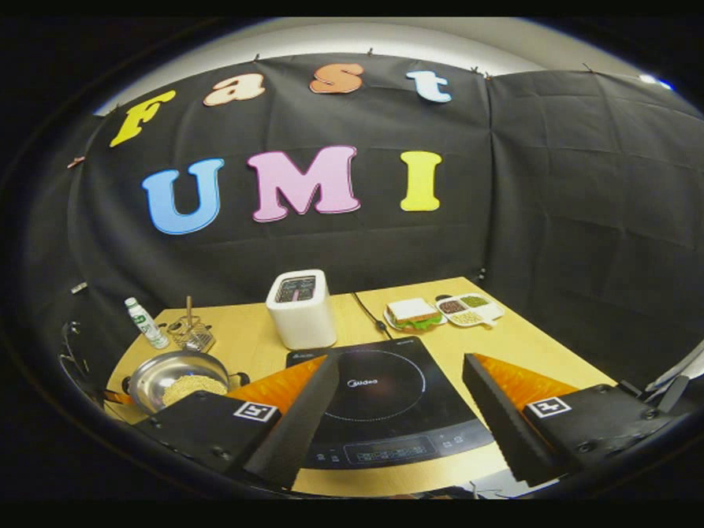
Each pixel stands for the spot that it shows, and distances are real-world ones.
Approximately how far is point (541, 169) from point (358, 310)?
85.9 centimetres

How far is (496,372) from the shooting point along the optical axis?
95mm

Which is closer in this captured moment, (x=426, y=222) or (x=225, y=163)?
(x=225, y=163)

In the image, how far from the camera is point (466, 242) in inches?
34.26

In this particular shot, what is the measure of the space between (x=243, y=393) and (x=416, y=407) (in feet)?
0.925

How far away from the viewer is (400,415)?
0.260 metres

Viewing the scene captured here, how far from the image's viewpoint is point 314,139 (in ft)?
2.112

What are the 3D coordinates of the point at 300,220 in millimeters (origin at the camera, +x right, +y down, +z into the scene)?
(-168, -159, 743)

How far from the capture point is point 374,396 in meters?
0.304

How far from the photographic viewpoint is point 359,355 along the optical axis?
0.411 meters

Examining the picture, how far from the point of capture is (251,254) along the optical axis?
75.6 cm

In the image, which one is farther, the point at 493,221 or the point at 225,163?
the point at 493,221

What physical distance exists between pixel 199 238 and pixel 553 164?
129.2cm

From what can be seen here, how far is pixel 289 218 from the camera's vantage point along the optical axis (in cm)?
73.6

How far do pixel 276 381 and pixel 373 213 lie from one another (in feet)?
2.367

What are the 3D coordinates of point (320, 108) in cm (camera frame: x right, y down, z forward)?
(-13.8, -57.6, 59.8)

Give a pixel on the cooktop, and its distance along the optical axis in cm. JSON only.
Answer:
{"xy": [384, 404], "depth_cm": 28.6}
